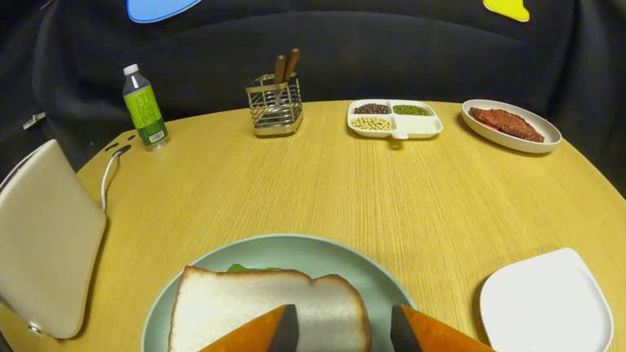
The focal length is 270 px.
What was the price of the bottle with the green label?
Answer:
The price of the bottle cannot be determined from the photo.
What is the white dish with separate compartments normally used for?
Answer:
It is normally used for holding small portions of different foods separately.
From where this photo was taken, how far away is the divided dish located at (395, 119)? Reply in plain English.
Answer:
Looks like 0.415 meters.
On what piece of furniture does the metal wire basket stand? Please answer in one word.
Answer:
Table
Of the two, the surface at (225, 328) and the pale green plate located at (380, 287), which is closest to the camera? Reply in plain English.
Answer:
Pretty sure it's the surface at (225, 328).
